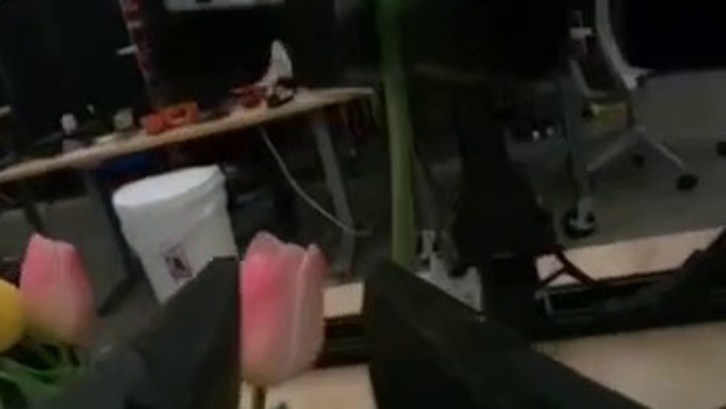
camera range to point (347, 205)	3.114m
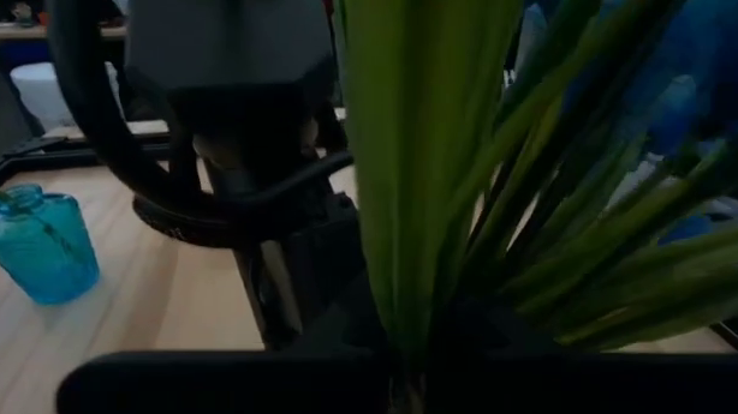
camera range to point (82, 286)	0.340m
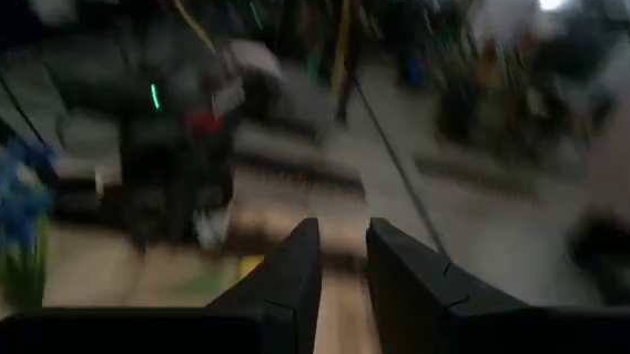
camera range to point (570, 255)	2.647m
